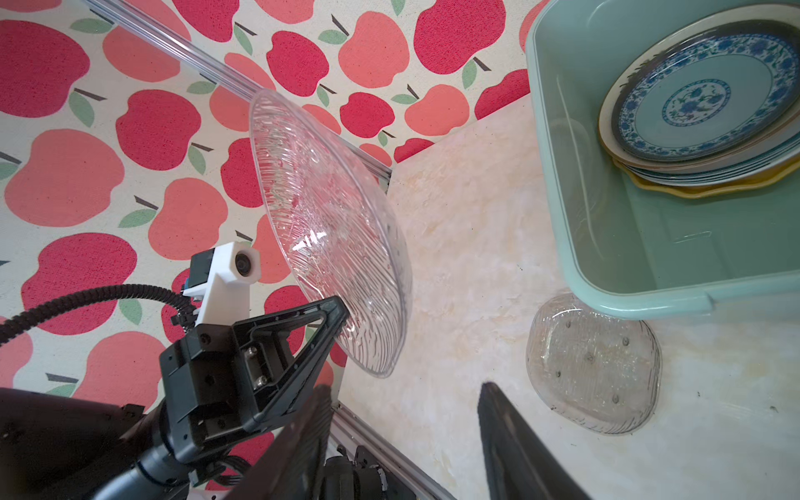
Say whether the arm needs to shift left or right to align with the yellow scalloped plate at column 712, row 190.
Right
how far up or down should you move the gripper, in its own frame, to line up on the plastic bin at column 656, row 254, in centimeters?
Down by 8.0 cm
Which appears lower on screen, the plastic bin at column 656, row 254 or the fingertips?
The fingertips
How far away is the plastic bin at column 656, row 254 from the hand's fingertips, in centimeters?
39.1 cm
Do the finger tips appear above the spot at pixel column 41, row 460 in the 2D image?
Yes
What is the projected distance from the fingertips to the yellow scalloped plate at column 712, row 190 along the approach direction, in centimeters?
22.2 cm
